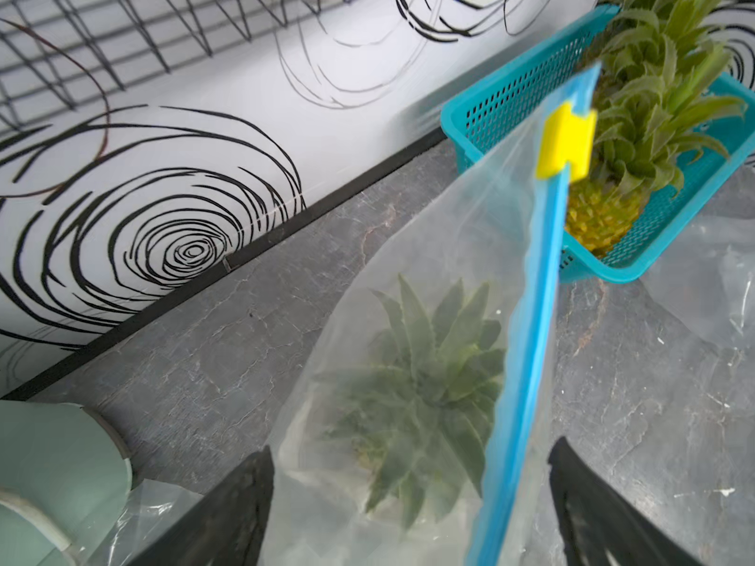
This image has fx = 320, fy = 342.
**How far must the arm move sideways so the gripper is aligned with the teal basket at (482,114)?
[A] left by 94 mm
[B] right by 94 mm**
B

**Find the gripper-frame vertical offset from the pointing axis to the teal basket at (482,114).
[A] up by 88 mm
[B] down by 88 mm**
A

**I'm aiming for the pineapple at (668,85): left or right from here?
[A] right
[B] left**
A

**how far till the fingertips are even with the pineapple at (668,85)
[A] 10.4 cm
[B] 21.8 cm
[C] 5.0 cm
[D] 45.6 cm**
B

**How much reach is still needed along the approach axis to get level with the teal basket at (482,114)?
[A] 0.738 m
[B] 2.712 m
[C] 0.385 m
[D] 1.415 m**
C

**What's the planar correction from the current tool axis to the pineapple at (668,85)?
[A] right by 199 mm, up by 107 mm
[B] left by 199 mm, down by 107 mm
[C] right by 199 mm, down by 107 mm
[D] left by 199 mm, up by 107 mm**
A

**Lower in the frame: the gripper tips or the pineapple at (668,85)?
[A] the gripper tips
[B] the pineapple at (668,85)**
A

